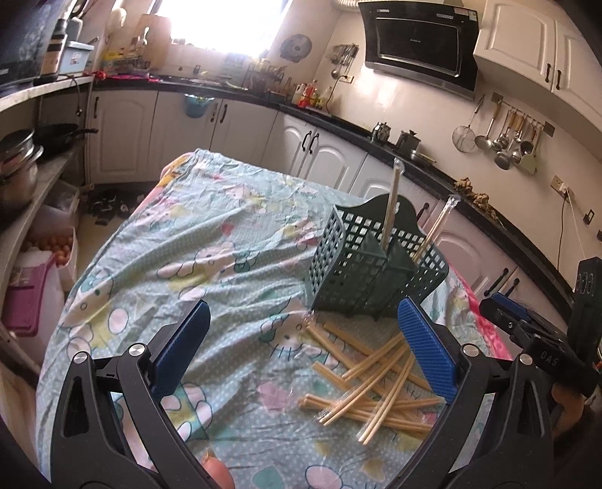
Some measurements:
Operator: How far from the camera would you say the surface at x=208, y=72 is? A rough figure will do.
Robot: 138 cm.
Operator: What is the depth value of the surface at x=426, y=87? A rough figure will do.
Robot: 112 cm.
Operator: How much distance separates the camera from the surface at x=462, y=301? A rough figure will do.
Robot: 43 cm.
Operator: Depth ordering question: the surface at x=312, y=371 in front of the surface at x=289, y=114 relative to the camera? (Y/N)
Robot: Y.
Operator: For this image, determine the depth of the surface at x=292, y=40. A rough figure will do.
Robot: 150 cm.
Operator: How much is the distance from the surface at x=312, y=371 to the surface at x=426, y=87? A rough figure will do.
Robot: 168 cm.
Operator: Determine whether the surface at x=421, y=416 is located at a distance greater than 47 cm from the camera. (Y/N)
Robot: N.
